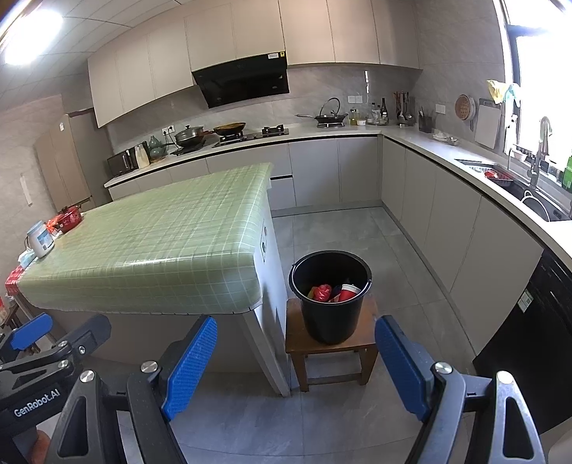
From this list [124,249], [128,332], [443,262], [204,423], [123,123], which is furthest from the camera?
[123,123]

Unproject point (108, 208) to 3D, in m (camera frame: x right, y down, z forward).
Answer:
(-0.941, -0.147, 1.015)

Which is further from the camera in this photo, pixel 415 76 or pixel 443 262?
pixel 415 76

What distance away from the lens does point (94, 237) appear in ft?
2.420

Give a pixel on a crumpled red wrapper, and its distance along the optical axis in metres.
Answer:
(321, 291), 0.744 metres

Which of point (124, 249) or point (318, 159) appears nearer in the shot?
point (124, 249)

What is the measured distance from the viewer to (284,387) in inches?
35.35

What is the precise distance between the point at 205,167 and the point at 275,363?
6.195ft

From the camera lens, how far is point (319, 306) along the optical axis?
2.046 feet

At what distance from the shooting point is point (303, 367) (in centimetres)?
83.4

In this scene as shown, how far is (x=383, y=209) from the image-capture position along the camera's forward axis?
228.8 cm

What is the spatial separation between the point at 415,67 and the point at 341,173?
1.469 meters

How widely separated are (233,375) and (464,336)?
1.314 metres

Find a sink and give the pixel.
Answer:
[542, 205]

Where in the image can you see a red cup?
(349, 292)

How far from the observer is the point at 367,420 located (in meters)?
0.768

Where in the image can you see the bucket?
(329, 317)

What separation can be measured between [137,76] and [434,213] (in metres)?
2.957

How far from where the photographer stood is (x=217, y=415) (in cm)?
87.2

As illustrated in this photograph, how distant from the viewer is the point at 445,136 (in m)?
1.521

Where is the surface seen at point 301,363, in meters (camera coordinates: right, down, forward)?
(0.056, 0.501, 0.817)
